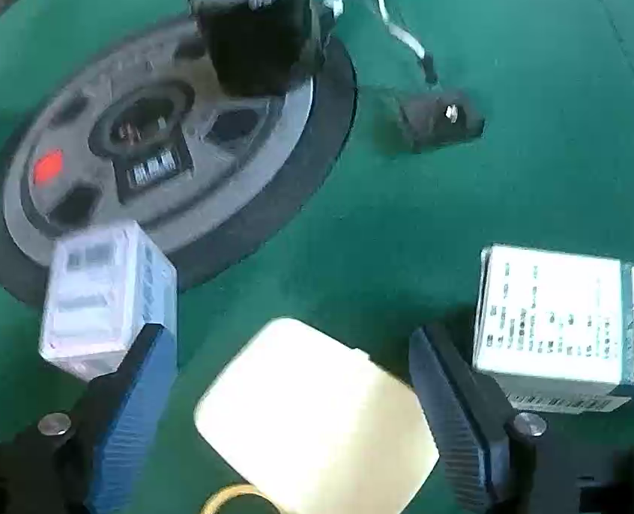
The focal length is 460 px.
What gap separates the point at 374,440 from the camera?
11.1cm

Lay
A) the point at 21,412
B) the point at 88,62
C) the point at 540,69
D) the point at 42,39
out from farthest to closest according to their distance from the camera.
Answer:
the point at 42,39 > the point at 88,62 > the point at 540,69 > the point at 21,412

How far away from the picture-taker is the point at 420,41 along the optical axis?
0.725 ft

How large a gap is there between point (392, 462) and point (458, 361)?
1.29 inches

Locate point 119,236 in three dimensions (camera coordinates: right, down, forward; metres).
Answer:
(-0.065, -0.006, 0.143)

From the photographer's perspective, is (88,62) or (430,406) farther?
(88,62)

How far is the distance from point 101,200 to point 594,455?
0.213m

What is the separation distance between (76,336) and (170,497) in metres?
0.059

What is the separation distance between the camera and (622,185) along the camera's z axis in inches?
6.09

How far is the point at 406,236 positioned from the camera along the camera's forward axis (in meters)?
0.163

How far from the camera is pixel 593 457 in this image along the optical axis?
0.070m

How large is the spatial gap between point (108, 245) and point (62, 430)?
0.082m

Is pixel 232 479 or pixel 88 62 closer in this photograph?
pixel 232 479

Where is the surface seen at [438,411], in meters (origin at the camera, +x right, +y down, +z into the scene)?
(0.026, 0.034, 0.094)

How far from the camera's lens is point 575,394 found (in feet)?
0.338

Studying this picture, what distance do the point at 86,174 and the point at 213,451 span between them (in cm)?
15.6

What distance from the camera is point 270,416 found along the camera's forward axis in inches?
4.63

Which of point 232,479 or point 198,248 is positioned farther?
point 198,248

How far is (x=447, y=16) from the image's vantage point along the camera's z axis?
0.229 metres

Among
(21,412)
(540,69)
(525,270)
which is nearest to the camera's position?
(525,270)

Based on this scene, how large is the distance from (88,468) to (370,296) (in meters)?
0.107

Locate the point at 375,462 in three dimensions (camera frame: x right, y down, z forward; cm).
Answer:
(1.5, 5.2, 10.8)

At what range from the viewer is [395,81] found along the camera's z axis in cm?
20.7
